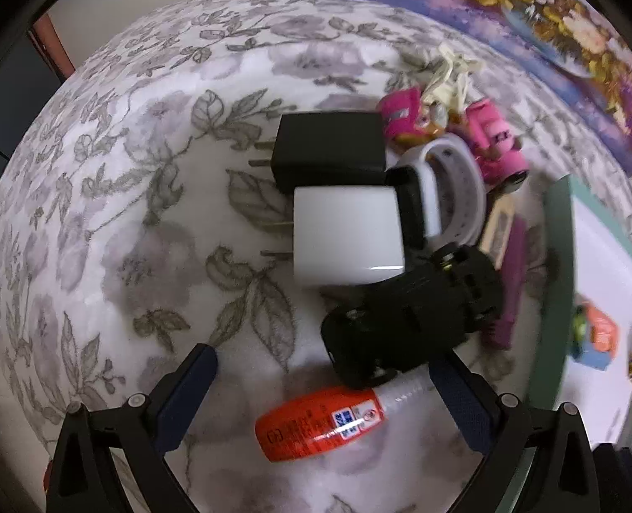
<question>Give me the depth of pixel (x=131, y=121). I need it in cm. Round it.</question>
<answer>15 cm.</answer>
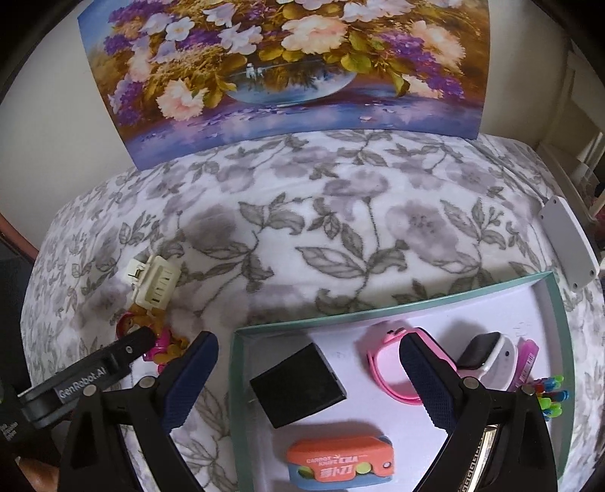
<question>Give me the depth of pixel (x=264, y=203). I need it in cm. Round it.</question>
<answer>24 cm.</answer>
